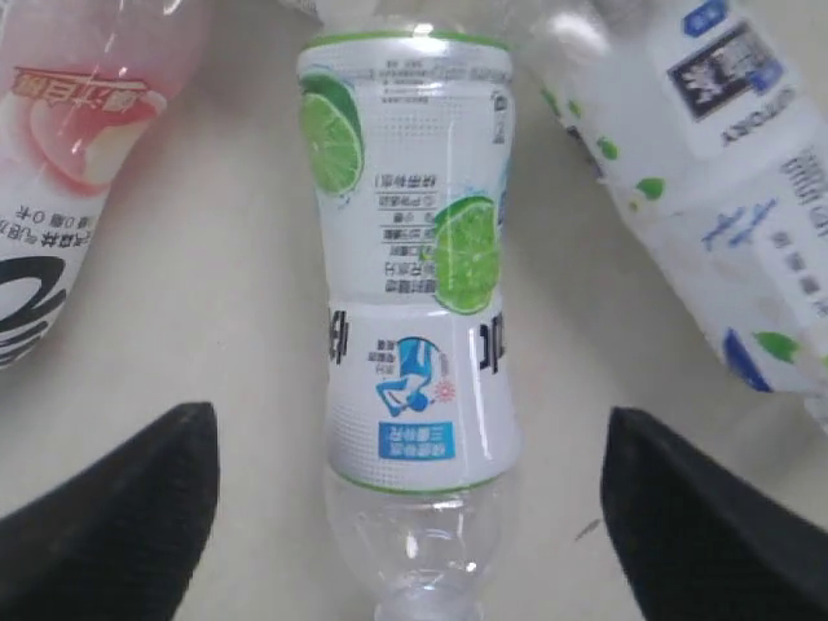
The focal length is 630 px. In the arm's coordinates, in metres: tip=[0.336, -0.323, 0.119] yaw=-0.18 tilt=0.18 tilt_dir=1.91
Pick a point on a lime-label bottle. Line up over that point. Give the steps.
Lime-label bottle: pixel (414, 325)
Where the gripper would land: (438, 340)
Error right in the image: about -0.007 m
Error up in the image: about 0.004 m
Image right, in the arm's axes = (cos(yaw), sin(yaw)) = (cos(-0.18), sin(-0.18)) = (0.984, -0.179)
Image up, in the arm's axes = (-sin(yaw), cos(yaw)) = (0.179, 0.984)
Move = error right * image right + error up * image up = -0.007 * (0.984, -0.179) + 0.004 * (0.179, 0.984) = (-0.006, 0.005) m
Target = tip + move = (0.336, -0.323) + (-0.006, 0.005) = (0.330, -0.318) m
Distance to move = sqrt((-0.006)^2 + 0.005^2) = 0.008 m
Lined up already (within 0.02 m)? 0.008 < 0.02, so yes
